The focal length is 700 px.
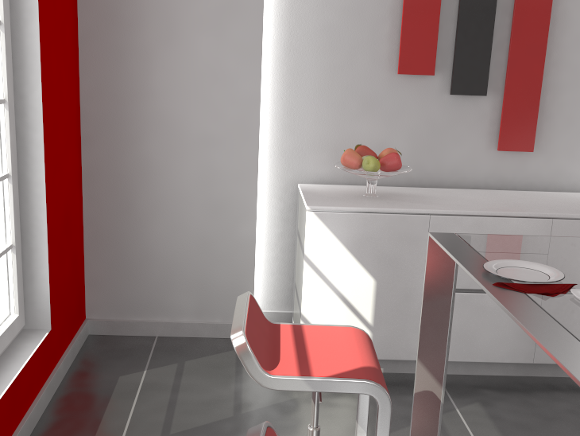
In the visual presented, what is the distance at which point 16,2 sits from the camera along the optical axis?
2.91 m

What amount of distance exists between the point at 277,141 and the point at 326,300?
101cm

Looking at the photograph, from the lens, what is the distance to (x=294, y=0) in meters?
3.84

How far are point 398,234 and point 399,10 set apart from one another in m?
1.28

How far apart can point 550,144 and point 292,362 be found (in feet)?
8.91

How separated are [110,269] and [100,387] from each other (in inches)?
30.2

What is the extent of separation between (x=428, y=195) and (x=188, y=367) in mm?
1558

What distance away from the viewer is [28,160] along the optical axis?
305 cm

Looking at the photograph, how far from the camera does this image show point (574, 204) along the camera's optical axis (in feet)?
12.2

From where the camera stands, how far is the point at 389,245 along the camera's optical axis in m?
3.46

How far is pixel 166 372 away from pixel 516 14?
2.65m

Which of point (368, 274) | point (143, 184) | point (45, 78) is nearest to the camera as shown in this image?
point (45, 78)

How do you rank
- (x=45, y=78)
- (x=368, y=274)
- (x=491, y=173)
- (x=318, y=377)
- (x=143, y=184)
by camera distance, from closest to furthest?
(x=318, y=377), (x=45, y=78), (x=368, y=274), (x=143, y=184), (x=491, y=173)

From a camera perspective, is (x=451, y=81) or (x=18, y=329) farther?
(x=451, y=81)

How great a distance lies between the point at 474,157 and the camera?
4.08 metres

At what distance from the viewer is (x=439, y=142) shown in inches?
159

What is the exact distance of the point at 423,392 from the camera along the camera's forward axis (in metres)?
2.56

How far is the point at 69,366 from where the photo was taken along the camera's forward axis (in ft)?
11.6

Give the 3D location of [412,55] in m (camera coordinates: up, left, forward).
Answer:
(0.88, -0.67, 3.88)

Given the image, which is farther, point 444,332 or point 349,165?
point 349,165

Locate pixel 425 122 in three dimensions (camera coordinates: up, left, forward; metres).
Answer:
(0.54, -0.76, 4.02)

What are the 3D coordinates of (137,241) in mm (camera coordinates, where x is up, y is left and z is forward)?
(-130, 847, 3869)

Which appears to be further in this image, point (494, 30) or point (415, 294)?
point (494, 30)
